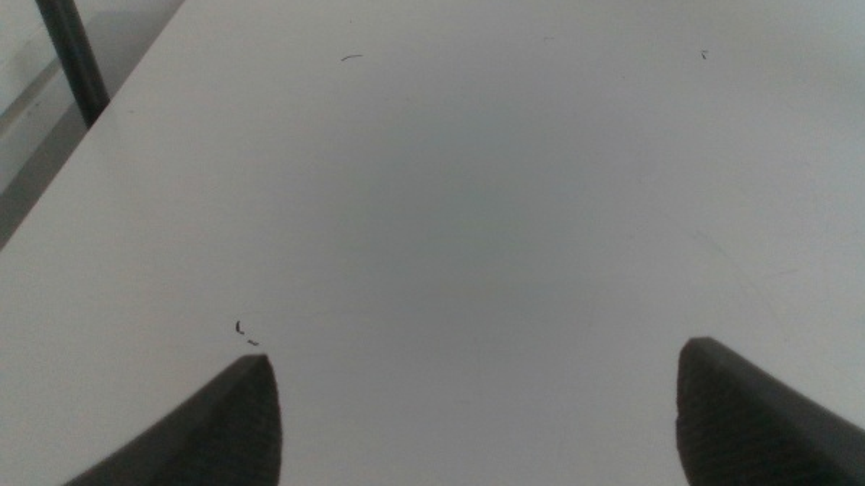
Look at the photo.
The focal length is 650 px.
Prompt: left or right for the dark pole at pixel x=65, y=38
Answer in a sentence.
Response: Relative to the end effector, the dark pole at pixel x=65, y=38 falls on the left.

Prompt: Which direction along the image's vertical axis must the gripper shift to point at the dark pole at pixel x=65, y=38? Answer in a sentence.
Response: Aiming the end effector at the dark pole at pixel x=65, y=38 requires, in the camera image, a move up.

Prompt: Along the line the hand is pointing, how far ahead of the fingertips does the dark pole at pixel x=65, y=38 lie? Measure in meters. Answer in a sentence.
Response: The remaining forward travel before the fingers are even with the dark pole at pixel x=65, y=38 is 0.298 meters.

